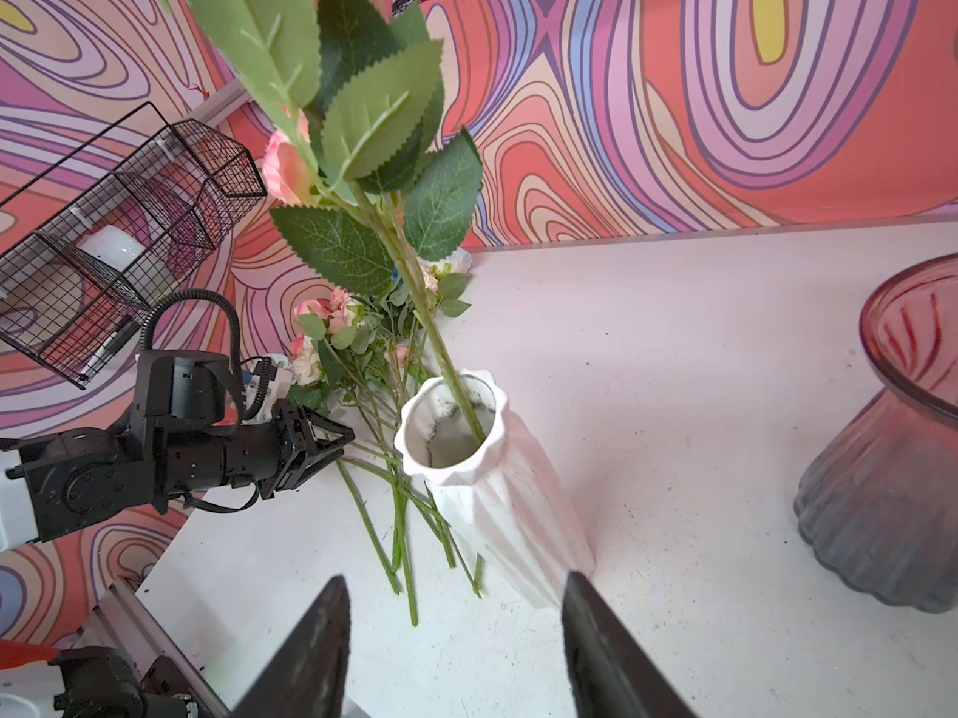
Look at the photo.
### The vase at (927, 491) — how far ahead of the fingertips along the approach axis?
Close to 96 mm.

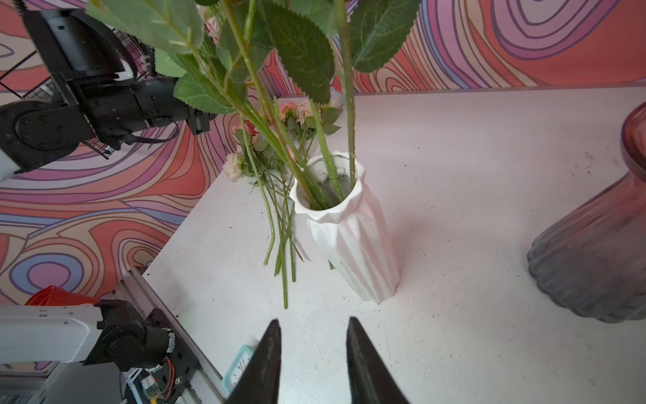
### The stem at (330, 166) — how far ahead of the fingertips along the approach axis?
Close to 146 mm.

